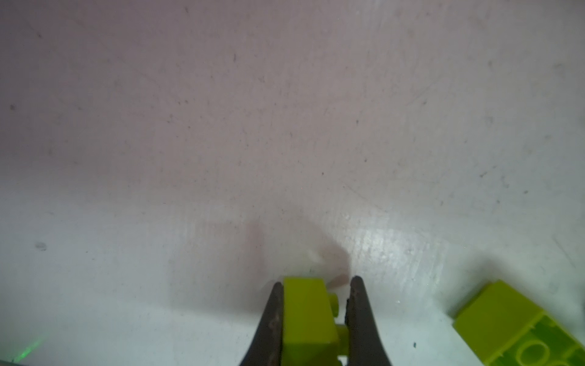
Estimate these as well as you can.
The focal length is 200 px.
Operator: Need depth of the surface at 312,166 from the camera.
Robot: 0.091 metres
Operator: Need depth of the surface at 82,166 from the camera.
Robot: 0.093 metres
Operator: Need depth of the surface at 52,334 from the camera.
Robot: 0.110 metres
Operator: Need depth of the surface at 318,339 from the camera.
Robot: 0.070 metres
